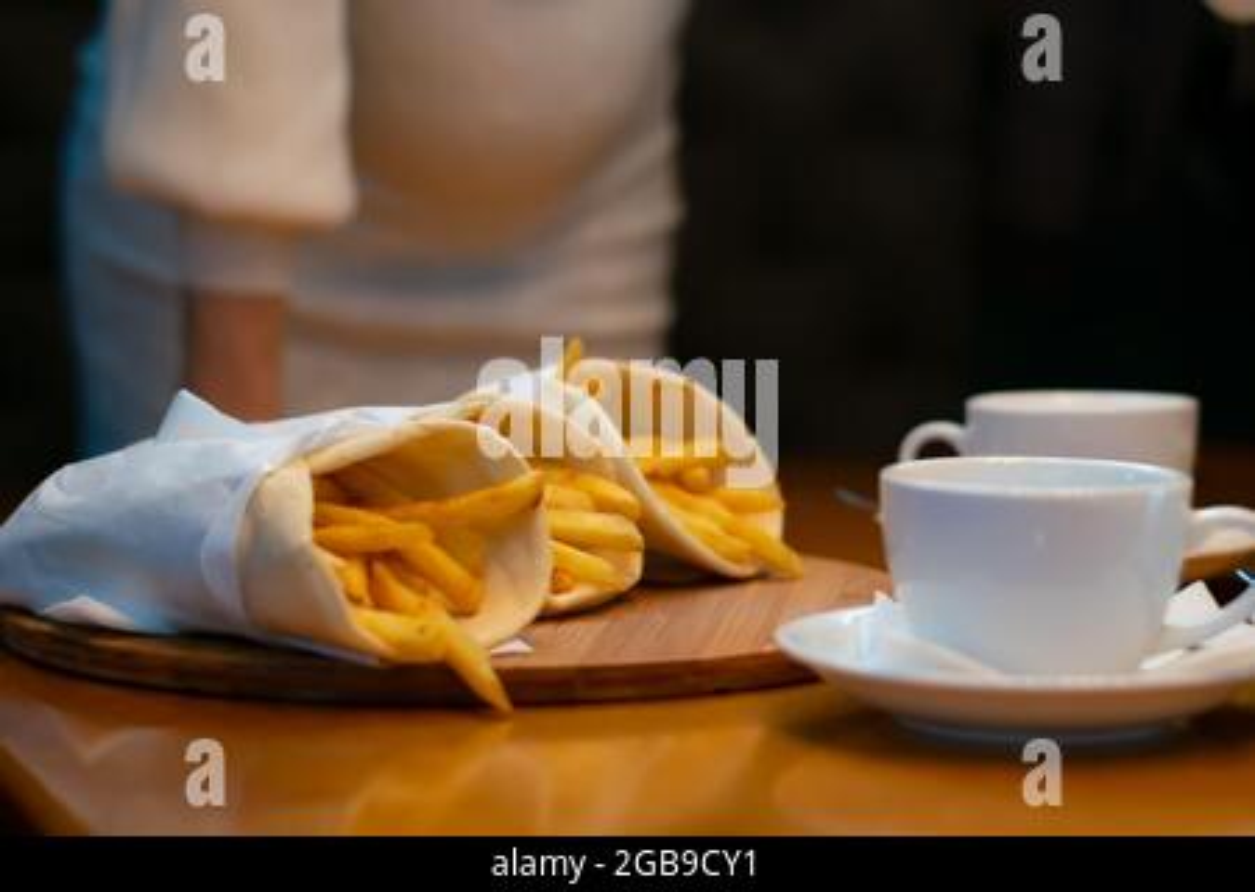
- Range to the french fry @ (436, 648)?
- 103.9 centimetres.
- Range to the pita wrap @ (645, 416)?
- 123.8 centimetres.
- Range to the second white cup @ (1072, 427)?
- 133.2 centimetres.
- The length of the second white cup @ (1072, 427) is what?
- Around 11.9 centimetres long.
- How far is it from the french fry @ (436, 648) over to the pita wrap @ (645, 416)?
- The distance is about 22.3 centimetres.
